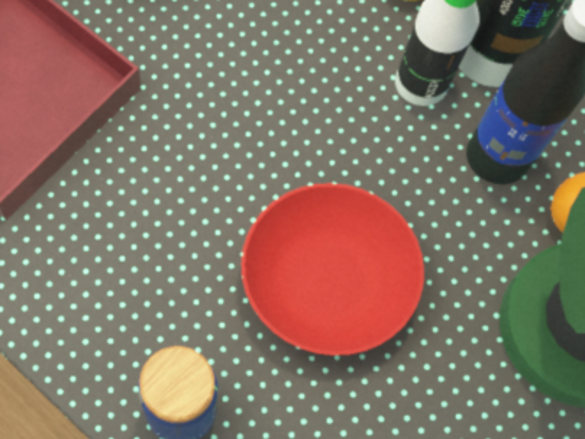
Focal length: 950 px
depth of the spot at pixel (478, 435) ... 822 mm.
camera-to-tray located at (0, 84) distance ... 906 mm.
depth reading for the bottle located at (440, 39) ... 836 mm.
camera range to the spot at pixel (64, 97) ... 906 mm.
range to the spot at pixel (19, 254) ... 846 mm.
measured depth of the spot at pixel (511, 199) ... 908 mm.
